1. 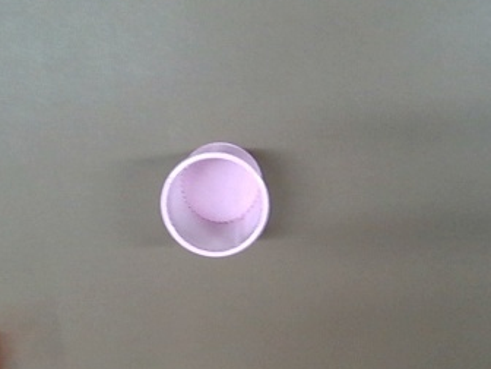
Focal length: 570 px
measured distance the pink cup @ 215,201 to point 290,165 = 3.2 inches.
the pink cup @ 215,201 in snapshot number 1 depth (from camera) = 22.3 inches.
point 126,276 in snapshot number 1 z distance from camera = 23.3 inches.
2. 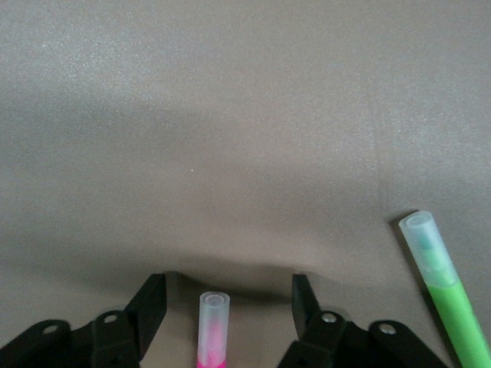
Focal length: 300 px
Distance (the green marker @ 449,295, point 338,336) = 3.3 inches.
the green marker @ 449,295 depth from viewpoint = 5.8 inches.
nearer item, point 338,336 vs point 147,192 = Point 338,336.
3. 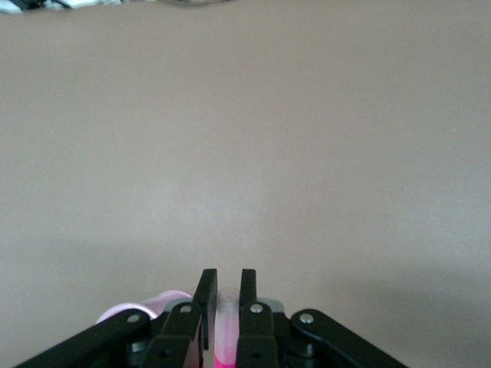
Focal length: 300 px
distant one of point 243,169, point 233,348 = Point 243,169.
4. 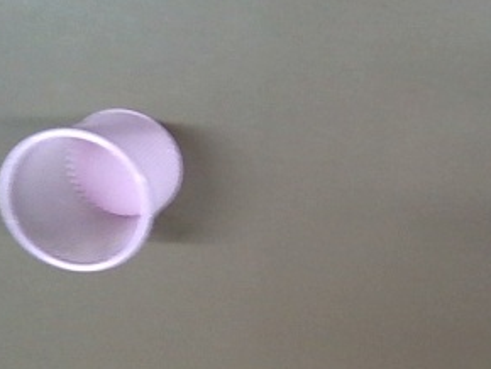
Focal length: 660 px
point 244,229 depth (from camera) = 20.2 inches.
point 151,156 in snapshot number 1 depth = 22.3 inches.
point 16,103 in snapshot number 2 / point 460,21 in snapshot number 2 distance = 8.3 inches.
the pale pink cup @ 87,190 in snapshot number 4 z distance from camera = 20.3 inches.
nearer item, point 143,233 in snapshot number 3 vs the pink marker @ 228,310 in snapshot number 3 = The pink marker @ 228,310 in snapshot number 3.
